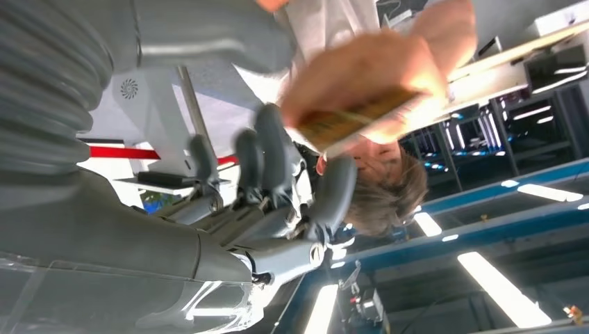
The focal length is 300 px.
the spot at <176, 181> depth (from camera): 1253 mm.
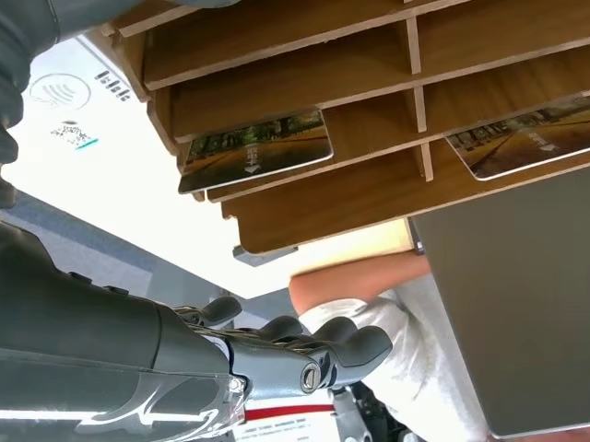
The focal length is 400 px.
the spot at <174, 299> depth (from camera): 1456 mm.
